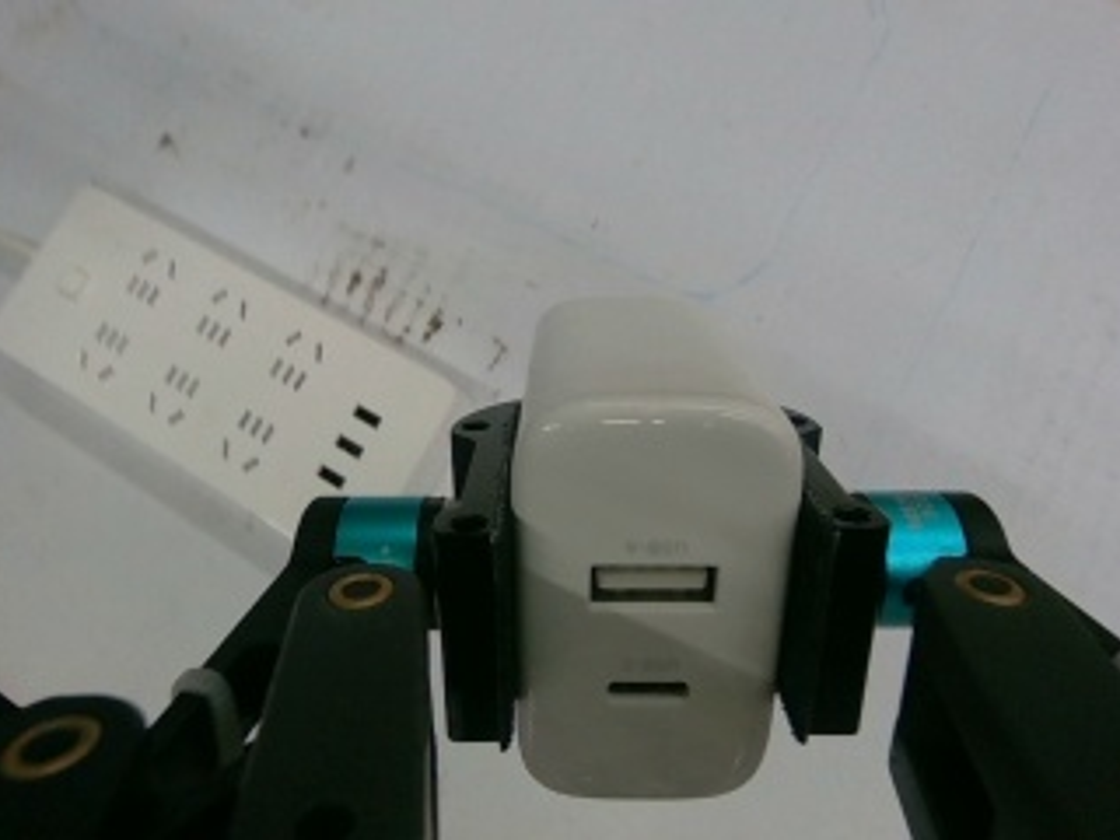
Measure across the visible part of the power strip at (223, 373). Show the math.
Physical span ≈ 8.4 cm
Edge pixels: (176, 459), (273, 285)
Span in pixels = √((273 - 176)² + (459 - 285)²) = 199 px
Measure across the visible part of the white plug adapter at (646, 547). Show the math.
Physical span ≈ 3.0 cm
Edge pixels: (519, 547), (789, 547)
Span in pixels = 789 - 519 = 270 px
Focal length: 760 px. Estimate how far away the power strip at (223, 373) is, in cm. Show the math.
Distance = focal length × physical span / span in pixels = 760 × 8.4 / 199 = 32.1 cm
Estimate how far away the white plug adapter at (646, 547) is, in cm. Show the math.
Distance = focal length × physical span / span in pixels = 760 × 3.0 / 270 = 8.4 cm
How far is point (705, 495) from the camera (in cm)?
8.1
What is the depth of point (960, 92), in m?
0.325
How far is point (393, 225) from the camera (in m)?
0.355
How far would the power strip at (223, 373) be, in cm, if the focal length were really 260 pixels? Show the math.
Distance = focal length × physical span / span in pixels = 260 × 8.4 / 199 = 11.0 cm
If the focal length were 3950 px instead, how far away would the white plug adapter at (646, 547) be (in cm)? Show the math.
Distance = focal length × physical span / span in pixels = 3950 × 3.0 / 270 = 43.9 cm
